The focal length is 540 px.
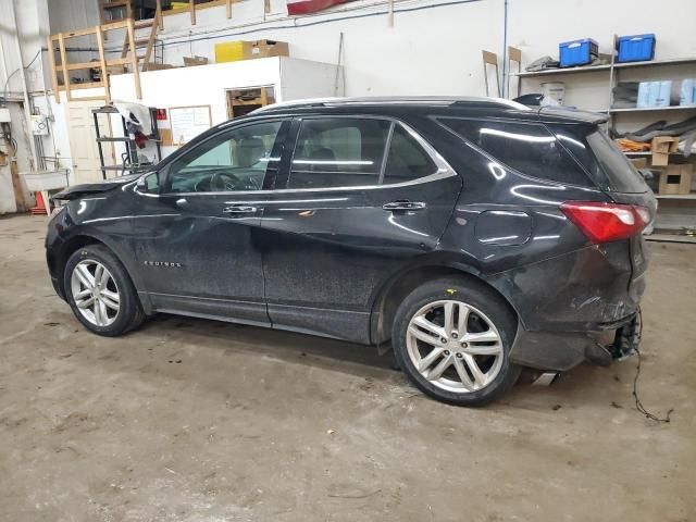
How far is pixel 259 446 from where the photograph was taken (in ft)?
7.74

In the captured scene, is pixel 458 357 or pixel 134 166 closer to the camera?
pixel 458 357

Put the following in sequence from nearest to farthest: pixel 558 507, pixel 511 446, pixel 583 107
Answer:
pixel 558 507
pixel 511 446
pixel 583 107

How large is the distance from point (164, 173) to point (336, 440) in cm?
187

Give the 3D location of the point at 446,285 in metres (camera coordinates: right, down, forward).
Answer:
(0.45, 0.11, 2.48)

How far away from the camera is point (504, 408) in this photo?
2.59 metres

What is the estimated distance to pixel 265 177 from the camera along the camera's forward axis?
2900mm

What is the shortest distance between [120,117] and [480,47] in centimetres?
567

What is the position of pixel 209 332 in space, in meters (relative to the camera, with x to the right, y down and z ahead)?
(-0.94, 0.48, 3.66)

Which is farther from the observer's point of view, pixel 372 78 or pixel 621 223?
pixel 372 78

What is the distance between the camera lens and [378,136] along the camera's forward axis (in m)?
2.64

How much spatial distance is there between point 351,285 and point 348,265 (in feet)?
0.34

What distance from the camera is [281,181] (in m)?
2.84

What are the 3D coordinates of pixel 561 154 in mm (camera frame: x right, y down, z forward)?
(906, -449, 2291)

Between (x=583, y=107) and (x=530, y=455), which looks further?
(x=583, y=107)

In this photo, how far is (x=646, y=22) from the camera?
237 inches

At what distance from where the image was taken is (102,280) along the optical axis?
347 cm

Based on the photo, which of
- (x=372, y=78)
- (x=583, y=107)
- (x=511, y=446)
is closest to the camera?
(x=511, y=446)

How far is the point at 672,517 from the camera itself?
1.88m

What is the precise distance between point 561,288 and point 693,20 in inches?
209

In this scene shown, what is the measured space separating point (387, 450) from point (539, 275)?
3.22 ft

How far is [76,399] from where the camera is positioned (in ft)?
9.23

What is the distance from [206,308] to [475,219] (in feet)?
5.56
